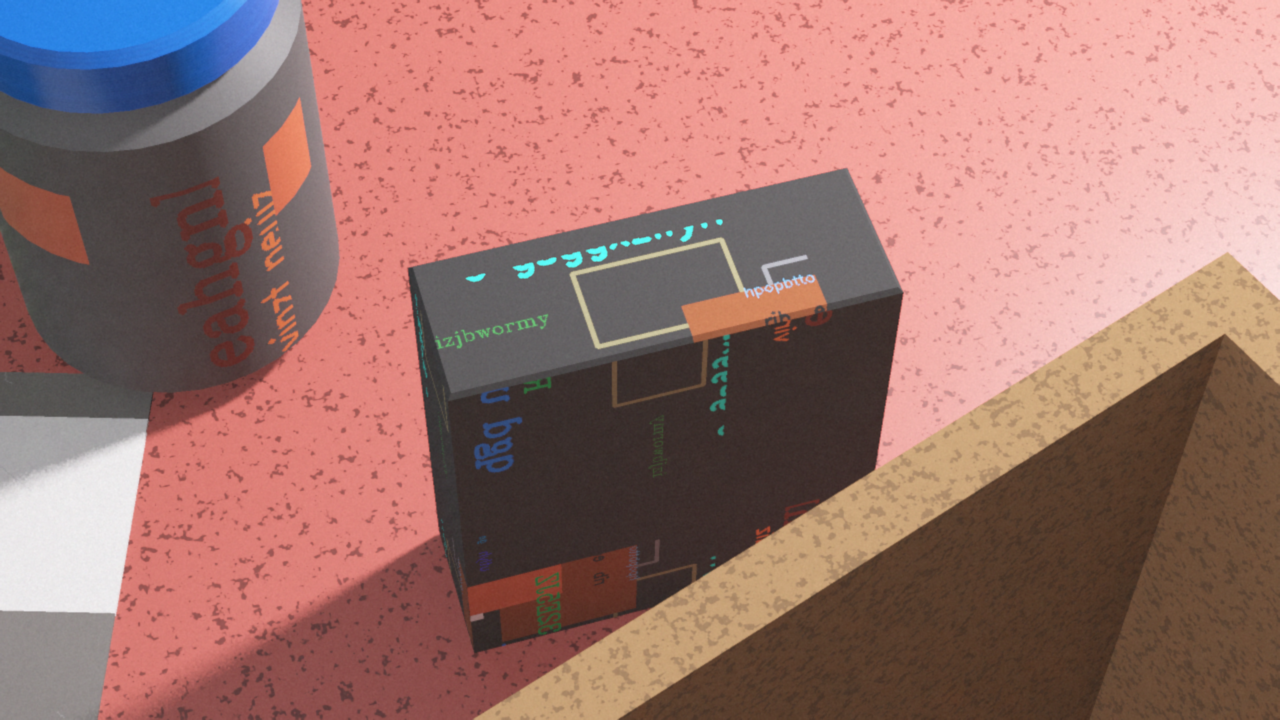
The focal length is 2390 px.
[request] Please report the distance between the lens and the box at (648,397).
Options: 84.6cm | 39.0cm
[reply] 39.0cm
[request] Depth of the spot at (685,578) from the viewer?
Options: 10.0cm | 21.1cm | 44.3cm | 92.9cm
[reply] 44.3cm
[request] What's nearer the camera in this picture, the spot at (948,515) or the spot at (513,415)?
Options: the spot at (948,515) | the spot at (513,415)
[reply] the spot at (948,515)
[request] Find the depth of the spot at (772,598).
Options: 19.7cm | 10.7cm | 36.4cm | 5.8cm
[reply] 19.7cm
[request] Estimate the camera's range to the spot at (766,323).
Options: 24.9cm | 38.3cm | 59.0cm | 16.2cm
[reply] 38.3cm
